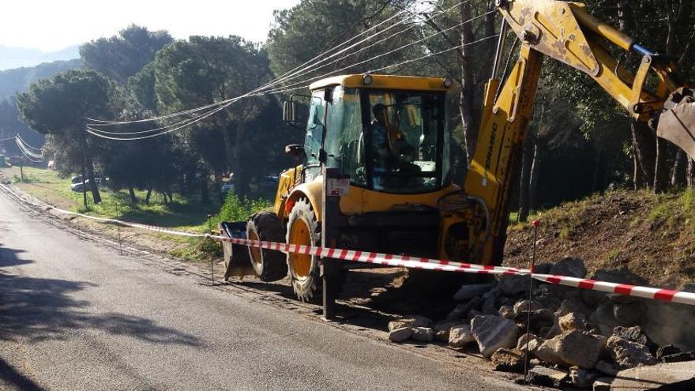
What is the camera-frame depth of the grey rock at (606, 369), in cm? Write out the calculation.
Edges: (595, 364), (617, 372)
True span across the view ≈ 21.2 cm
Span in the image = √((617 - 595)² + (372 - 364)²) = 23 px
Focal length ≈ 700 px
Distance = focal length · true span / span in the image = 700 · 21.2 / 23 = 645.2 cm
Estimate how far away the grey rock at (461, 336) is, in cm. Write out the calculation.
Edges: (447, 339), (474, 339)
True span across the view ≈ 29.3 cm
Span in the image = 474 - 447 = 27 px
Distance = focal length · true span / span in the image = 700 · 29.3 / 27 = 759.6 cm
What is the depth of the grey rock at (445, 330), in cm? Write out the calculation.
Edges: (435, 324), (459, 324)
True span across the view ≈ 28.8 cm
Span in the image = 459 - 435 = 24 px
Distance = focal length · true span / span in the image = 700 · 28.8 / 24 = 840.0 cm
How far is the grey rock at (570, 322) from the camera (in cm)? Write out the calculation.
Edges: (557, 323), (585, 319)
True span across the view ≈ 27.9 cm
Span in the image = √((585 - 557)² + (323 - 319)²) = 28 px
Distance = focal length · true span / span in the image = 700 · 27.9 / 28 = 697.5 cm
